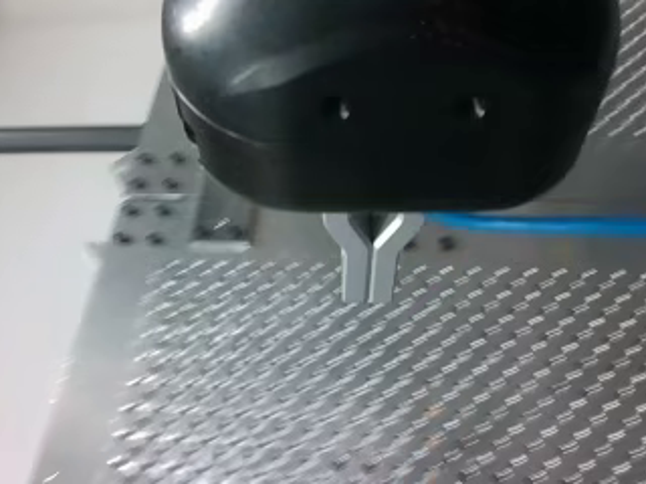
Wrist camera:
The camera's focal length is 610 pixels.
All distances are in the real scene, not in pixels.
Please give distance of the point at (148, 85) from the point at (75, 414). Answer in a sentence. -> The actual distance between the point at (148, 85) and the point at (75, 414) is close to 14.0 inches.
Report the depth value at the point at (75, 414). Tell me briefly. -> The point at (75, 414) is at a depth of 17.3 inches.
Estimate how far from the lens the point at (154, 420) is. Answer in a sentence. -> Relative to the camera, the point at (154, 420) sits at a depth of 16.9 inches.
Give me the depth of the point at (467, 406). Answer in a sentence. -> From where the picture was taken, the point at (467, 406) is about 15.9 inches away.
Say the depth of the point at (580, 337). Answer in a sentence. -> The point at (580, 337) appears at a camera distance of 16.5 inches.
